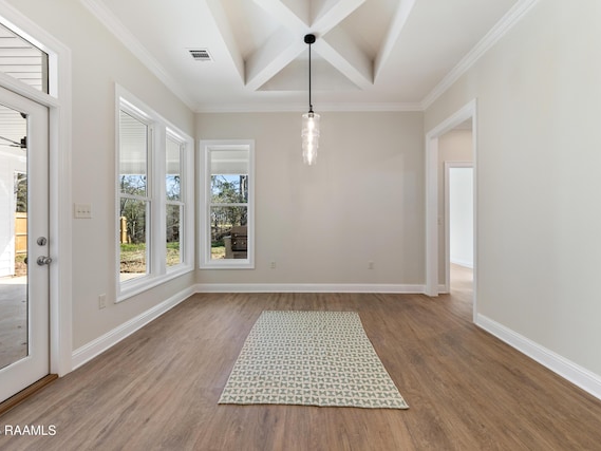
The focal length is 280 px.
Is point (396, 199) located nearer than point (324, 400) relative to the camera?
No

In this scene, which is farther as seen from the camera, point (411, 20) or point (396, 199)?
point (396, 199)

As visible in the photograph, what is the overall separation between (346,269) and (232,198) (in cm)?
222

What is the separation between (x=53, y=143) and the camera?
2004mm

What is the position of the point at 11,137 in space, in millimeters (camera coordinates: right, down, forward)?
(-1878, -569, 1805)

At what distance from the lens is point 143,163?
338 cm

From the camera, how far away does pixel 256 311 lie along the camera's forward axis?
357 cm

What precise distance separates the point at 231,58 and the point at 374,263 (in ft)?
11.2

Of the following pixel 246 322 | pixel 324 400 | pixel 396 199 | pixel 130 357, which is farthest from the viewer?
pixel 396 199

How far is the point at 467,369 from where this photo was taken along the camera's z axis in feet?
7.06

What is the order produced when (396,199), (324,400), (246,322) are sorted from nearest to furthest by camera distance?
(324,400), (246,322), (396,199)

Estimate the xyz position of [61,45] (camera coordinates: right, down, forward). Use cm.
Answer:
(-173, -130, 202)

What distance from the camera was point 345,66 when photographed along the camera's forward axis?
3380mm

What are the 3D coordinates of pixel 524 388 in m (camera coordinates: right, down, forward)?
(1.52, 1.10, 1.89)

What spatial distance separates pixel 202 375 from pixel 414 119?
4.47 m

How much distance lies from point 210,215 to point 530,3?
4445 mm

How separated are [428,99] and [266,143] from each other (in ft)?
8.30

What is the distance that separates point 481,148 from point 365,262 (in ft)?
7.31

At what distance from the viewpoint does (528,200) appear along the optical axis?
7.75ft

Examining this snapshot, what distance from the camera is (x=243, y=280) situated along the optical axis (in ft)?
14.8

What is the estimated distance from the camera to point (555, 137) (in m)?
2.11

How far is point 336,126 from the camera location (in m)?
4.45

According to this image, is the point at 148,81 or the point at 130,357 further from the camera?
the point at 148,81
